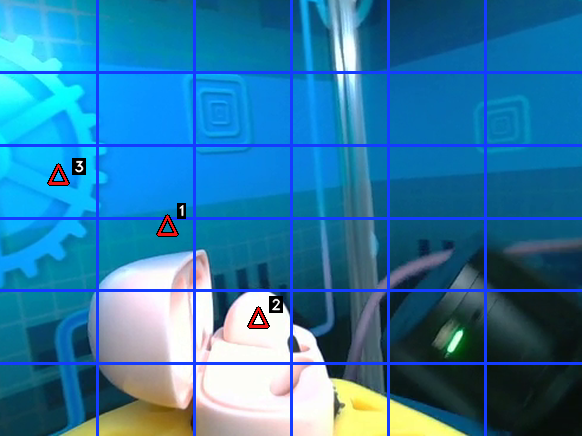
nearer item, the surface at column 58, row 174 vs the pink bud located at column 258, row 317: the pink bud located at column 258, row 317
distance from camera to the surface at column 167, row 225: 62.7 cm
